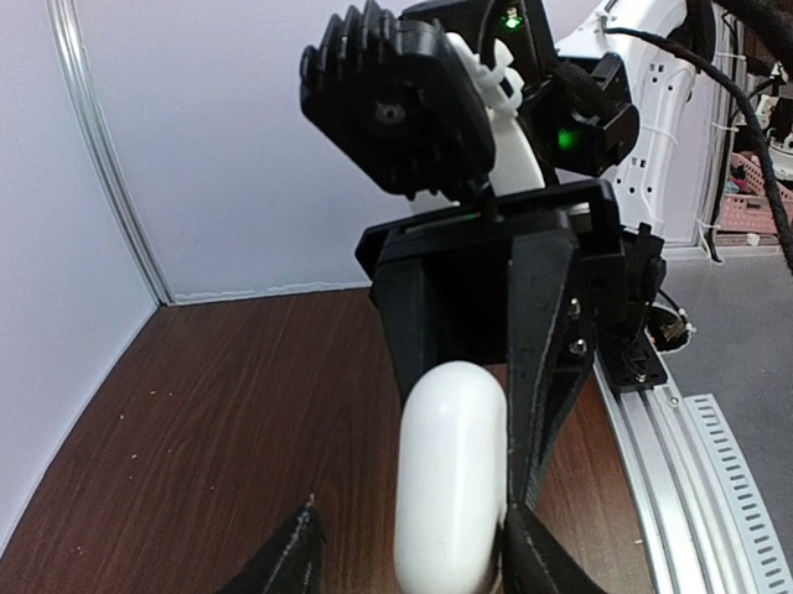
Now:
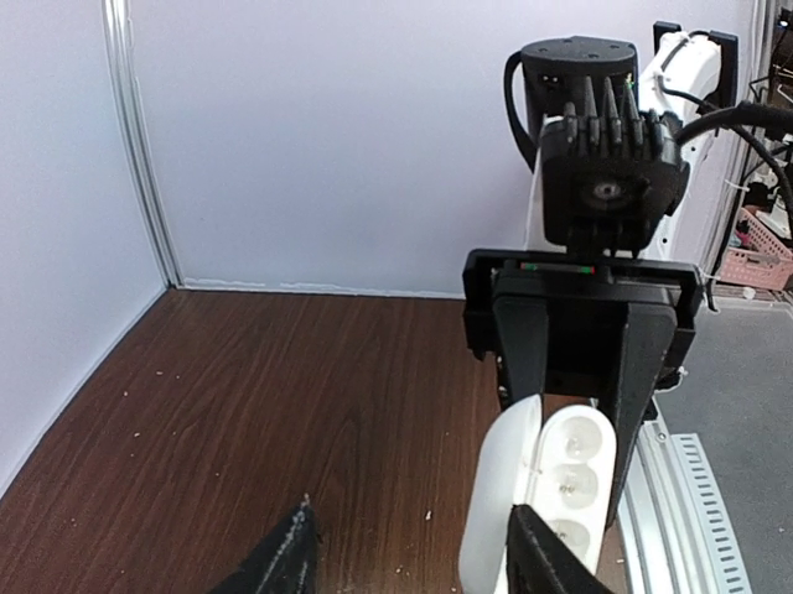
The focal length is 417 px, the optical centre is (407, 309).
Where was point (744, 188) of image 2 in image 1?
[732, 129]
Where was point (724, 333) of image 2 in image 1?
[731, 284]
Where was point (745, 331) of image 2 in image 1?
[753, 279]
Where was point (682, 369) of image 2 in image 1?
[688, 325]
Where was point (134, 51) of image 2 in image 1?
[93, 77]
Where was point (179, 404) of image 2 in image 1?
[172, 420]
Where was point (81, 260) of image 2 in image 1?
[66, 290]
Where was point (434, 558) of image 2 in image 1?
hidden
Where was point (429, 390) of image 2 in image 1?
hidden
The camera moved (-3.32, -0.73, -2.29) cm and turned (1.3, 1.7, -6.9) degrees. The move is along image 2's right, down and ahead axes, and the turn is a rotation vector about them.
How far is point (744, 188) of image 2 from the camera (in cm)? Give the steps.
Match in image 1: (732, 129)
Lens distortion: too large to triangulate
Depth ≈ 50.4 cm
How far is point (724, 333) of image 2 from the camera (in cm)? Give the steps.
Match in image 1: (731, 284)
Lens distortion: too large to triangulate
Depth ≈ 54.7 cm
